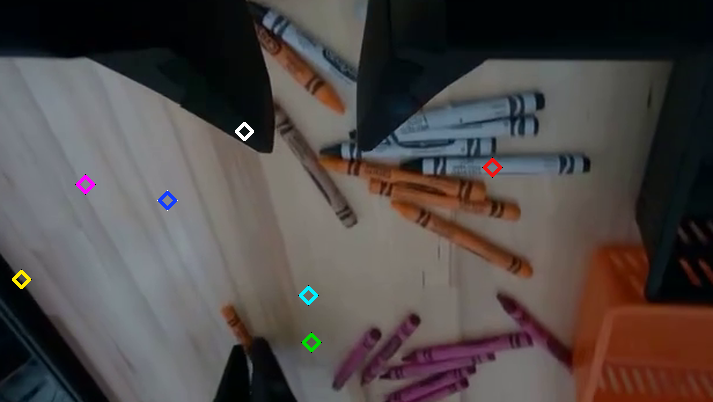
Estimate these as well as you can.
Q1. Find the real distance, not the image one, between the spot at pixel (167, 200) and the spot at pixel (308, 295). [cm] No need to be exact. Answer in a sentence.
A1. The actual distance between the spot at pixel (167, 200) and the spot at pixel (308, 295) is close to 12 cm.

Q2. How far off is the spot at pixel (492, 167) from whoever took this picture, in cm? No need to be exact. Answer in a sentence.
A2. From the viewpoint of this photo, the spot at pixel (492, 167) is 19 cm away.

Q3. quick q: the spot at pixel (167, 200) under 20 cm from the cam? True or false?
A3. False.

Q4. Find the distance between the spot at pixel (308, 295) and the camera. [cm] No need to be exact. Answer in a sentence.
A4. In camera coordinates, the spot at pixel (308, 295) has a depth of 27 cm.

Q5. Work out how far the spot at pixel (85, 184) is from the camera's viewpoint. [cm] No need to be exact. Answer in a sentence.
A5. The camera depth at the spot at pixel (85, 184) is 26 cm.

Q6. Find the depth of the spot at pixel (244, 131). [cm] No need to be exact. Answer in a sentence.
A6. The camera depth at the spot at pixel (244, 131) is 9 cm.

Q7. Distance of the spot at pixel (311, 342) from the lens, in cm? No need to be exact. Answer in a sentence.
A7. From the viewpoint of this photo, the spot at pixel (311, 342) is 30 cm away.

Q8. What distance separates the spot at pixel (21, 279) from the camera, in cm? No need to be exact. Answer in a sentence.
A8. The image puts the spot at pixel (21, 279) at a depth of 34 cm.

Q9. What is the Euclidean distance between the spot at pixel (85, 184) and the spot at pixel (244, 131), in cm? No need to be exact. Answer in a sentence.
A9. Measured in 3D, the distance from the spot at pixel (85, 184) to the spot at pixel (244, 131) is 24 cm.

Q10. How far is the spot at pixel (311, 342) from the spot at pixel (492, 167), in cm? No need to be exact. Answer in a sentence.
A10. A straight line from the spot at pixel (311, 342) to the spot at pixel (492, 167) would be 20 cm long.

